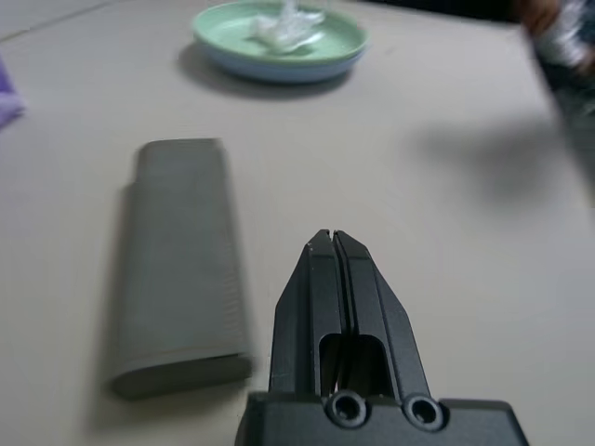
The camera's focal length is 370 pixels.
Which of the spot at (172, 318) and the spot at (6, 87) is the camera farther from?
The spot at (6, 87).

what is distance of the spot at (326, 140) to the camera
31.6 centimeters.

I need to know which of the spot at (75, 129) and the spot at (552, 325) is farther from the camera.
The spot at (75, 129).

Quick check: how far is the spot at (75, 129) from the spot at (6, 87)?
5.5 centimeters.

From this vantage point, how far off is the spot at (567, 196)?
29.3 centimeters.

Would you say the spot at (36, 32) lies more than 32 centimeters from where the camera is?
Yes.

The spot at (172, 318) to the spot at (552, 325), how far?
20.5 centimeters.

